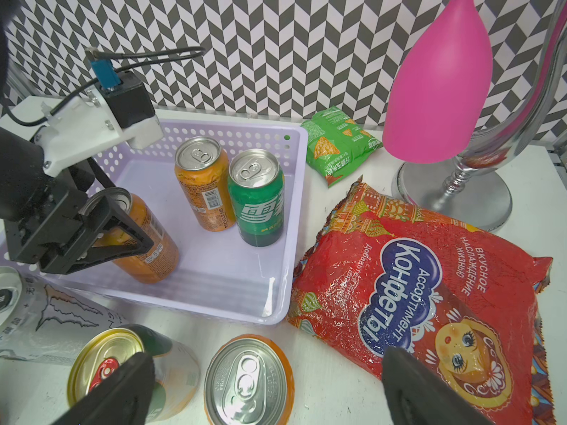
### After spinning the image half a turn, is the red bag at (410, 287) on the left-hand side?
yes

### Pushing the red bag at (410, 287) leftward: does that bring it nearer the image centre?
yes

